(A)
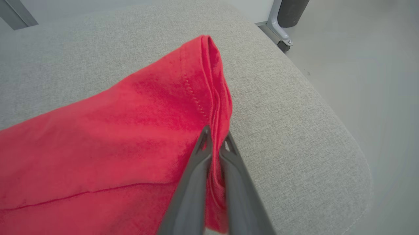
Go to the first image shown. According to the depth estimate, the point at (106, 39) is 9 in from the camera.
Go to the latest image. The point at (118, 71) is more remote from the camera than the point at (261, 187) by 2 in.
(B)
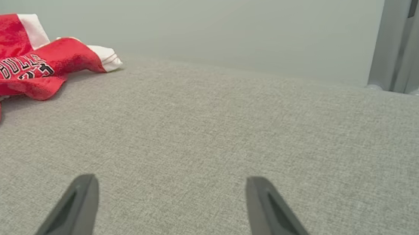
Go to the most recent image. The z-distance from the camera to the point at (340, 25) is 25 in.
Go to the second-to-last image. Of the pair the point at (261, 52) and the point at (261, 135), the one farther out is the point at (261, 52).
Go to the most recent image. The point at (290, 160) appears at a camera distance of 11 in.
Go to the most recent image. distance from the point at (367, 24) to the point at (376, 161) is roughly 16 in
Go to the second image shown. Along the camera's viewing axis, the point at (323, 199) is 9 in out.
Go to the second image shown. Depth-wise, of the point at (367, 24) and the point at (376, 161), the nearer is the point at (376, 161).
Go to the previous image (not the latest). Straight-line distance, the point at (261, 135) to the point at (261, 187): 2 in.
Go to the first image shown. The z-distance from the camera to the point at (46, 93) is 7 in.
